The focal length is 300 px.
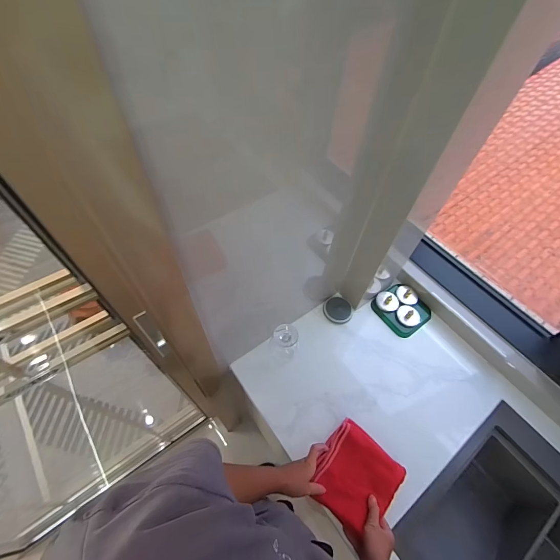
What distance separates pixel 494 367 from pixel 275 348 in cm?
62.1

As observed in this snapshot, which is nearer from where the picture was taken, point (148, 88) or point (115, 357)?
point (148, 88)

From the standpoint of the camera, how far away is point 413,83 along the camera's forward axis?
0.459 m

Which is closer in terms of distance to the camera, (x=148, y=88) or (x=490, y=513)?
(x=148, y=88)

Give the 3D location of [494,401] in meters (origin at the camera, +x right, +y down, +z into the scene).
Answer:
(0.588, 0.332, 0.822)

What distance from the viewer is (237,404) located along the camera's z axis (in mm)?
1385

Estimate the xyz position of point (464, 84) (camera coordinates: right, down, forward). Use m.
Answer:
(0.253, -0.268, 0.412)

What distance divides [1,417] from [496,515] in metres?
1.997

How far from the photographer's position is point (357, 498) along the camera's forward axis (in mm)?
642

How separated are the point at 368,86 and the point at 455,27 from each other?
0.490ft

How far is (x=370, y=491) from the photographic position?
2.135 feet

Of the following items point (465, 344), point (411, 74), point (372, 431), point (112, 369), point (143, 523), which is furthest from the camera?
point (112, 369)

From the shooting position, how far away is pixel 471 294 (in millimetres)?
896

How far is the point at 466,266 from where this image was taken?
933 millimetres

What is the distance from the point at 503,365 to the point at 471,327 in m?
0.124

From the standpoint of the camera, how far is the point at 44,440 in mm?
1411

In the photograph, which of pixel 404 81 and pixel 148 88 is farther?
pixel 148 88

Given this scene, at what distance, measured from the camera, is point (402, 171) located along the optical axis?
552 mm

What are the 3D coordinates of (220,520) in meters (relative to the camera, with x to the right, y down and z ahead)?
(-0.049, 0.196, 0.244)

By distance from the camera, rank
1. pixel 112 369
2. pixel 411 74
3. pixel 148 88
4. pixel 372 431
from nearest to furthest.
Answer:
pixel 411 74, pixel 148 88, pixel 372 431, pixel 112 369

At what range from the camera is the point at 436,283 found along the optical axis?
929 millimetres

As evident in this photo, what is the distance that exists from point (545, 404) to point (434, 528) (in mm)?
452

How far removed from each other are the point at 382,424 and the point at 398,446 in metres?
0.060
